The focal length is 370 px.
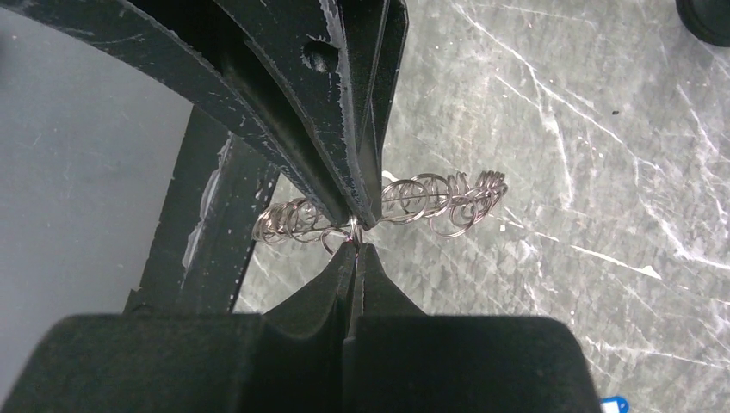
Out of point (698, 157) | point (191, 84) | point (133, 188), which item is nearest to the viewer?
point (191, 84)

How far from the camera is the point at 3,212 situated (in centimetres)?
46.1

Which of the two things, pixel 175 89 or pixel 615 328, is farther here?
pixel 615 328

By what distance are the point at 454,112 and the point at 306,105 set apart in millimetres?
337

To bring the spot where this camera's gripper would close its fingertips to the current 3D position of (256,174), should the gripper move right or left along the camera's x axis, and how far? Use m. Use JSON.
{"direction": "left", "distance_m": 0.126}

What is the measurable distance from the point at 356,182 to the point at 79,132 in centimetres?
47.9

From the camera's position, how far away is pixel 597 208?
400mm

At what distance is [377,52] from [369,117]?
0.021 meters

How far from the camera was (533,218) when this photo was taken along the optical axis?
40.7cm

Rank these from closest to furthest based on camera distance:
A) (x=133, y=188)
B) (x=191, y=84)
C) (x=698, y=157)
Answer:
(x=191, y=84), (x=698, y=157), (x=133, y=188)

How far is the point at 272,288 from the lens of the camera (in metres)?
0.439

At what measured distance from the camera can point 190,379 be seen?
0.030 m

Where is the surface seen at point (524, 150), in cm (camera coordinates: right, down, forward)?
(16.5, -5.9, 40.2)

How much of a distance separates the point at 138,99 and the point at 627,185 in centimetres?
55.7

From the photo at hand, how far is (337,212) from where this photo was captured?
139mm

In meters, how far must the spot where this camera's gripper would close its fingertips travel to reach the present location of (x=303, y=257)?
0.296

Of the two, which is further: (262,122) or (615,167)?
(615,167)

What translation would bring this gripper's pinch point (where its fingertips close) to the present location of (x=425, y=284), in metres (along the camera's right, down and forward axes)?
(0.067, 0.071, 0.273)

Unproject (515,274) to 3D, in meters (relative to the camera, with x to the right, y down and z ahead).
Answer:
(0.159, 0.077, 0.413)

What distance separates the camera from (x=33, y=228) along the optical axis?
45.9cm

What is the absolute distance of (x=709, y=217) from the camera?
1.280 ft

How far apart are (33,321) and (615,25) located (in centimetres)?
76.4

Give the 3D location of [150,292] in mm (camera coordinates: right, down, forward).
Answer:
(-268, 107, 448)

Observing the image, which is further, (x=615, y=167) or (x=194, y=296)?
(x=194, y=296)

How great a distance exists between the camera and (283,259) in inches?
17.15

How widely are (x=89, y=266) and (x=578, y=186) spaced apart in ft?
1.906

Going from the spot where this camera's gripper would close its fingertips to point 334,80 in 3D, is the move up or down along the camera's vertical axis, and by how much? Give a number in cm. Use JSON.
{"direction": "up", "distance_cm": 4.8}
